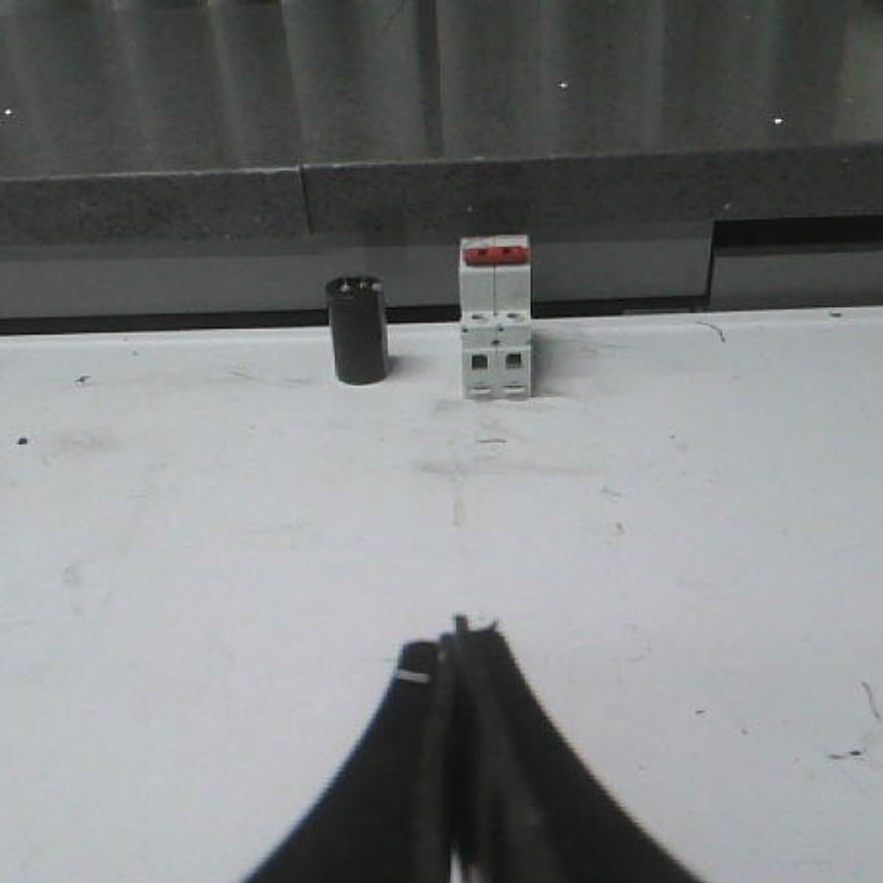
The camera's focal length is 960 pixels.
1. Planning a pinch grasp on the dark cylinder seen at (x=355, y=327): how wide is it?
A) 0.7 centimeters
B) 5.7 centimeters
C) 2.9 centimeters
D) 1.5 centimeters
C
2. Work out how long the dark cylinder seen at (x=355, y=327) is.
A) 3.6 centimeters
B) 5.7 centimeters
B
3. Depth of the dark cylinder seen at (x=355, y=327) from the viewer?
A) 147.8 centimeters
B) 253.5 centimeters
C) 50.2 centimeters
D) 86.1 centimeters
C
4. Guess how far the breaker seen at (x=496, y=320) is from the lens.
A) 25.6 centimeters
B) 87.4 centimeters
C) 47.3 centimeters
C
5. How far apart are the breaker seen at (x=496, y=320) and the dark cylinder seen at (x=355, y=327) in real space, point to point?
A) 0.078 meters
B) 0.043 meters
A
